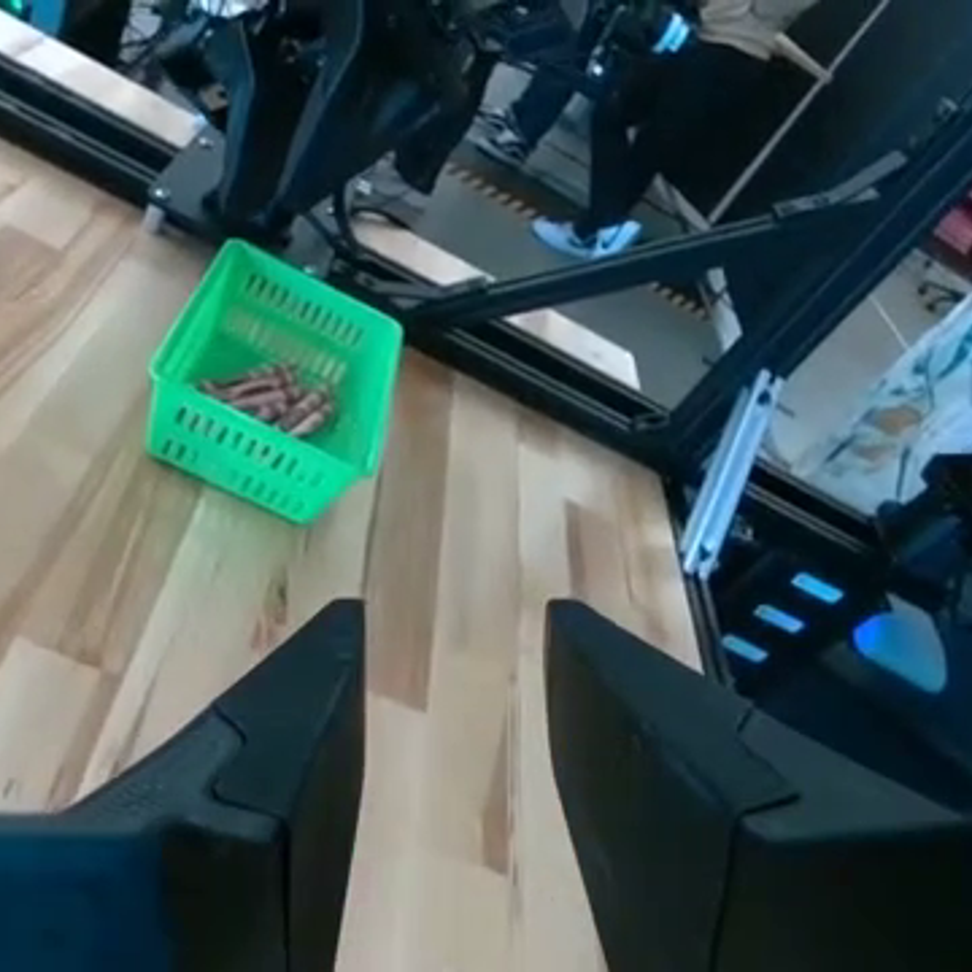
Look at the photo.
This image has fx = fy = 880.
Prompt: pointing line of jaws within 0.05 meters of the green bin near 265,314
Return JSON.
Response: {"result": false}

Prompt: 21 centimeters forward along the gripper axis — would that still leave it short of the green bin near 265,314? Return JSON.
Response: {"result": true}

